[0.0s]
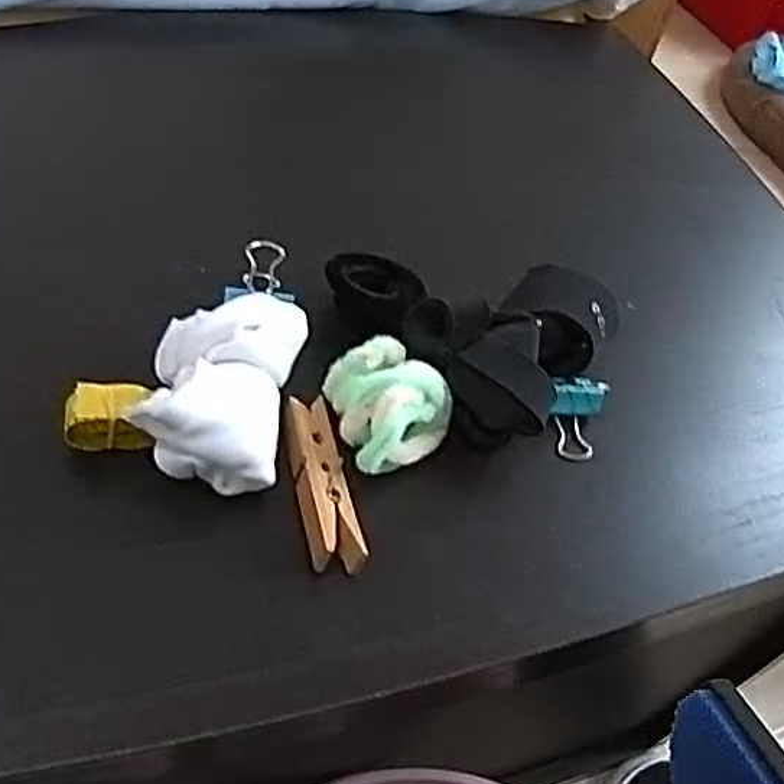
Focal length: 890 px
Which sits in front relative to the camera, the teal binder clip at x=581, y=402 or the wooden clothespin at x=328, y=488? the wooden clothespin
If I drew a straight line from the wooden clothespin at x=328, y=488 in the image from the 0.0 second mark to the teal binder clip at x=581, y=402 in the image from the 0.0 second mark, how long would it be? 10.6 cm
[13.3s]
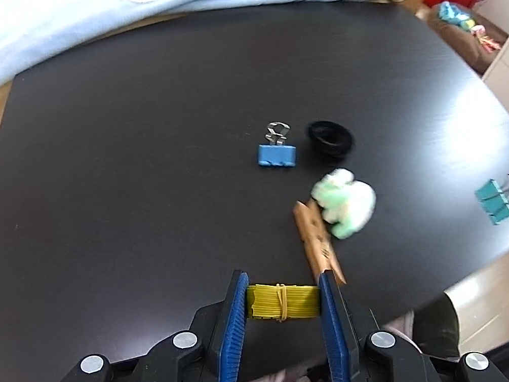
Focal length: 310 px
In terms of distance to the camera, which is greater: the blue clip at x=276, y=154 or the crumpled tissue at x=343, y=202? the blue clip
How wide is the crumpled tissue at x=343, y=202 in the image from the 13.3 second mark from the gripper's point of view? 3.9 cm
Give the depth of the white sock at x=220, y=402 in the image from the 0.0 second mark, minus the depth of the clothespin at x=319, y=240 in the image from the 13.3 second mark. 5.5 cm
